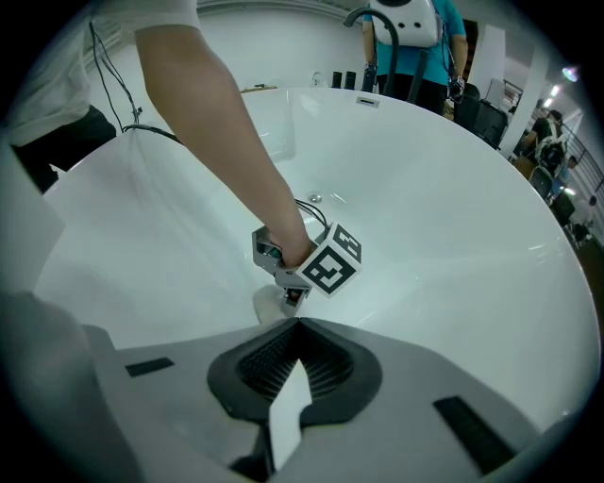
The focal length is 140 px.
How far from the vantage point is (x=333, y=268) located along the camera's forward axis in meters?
0.17

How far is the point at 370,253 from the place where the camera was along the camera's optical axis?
499mm

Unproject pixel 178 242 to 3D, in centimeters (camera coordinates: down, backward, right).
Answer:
(-2.4, -50.1, -53.0)

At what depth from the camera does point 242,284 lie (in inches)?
17.78

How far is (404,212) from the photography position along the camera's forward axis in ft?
1.28

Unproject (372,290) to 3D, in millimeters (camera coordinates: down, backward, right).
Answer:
(135, -425, 228)

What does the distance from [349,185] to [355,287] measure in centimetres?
41.6

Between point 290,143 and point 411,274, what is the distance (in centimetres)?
102.1

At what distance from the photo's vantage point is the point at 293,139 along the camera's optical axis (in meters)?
0.82

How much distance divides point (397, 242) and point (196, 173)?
1056mm

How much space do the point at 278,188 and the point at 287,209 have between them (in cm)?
2.8

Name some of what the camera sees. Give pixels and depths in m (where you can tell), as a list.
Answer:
- person (407, 62)
- cloth (269, 306): 0.259 m
- drain (314, 199): 0.681 m

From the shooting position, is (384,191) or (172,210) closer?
(384,191)

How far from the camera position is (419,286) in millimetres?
365

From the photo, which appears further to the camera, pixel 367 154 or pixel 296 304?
pixel 367 154

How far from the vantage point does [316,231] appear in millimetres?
573

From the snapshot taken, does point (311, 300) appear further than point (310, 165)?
No

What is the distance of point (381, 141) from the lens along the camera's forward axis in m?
0.38
